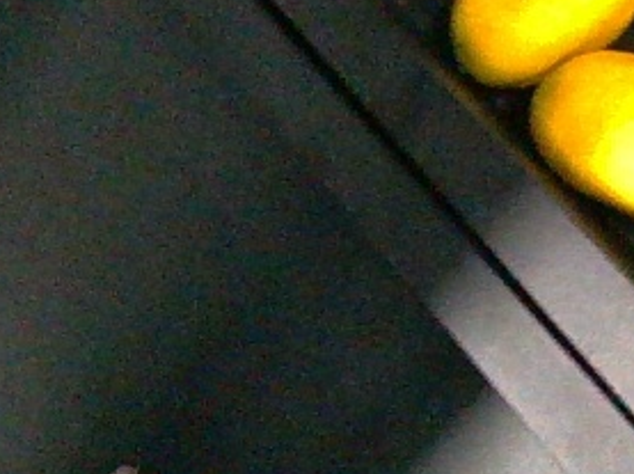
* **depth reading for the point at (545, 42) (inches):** 12.5
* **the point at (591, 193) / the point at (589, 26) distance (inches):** 2.3
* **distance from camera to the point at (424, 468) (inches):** 13.4
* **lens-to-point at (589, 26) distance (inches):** 12.3
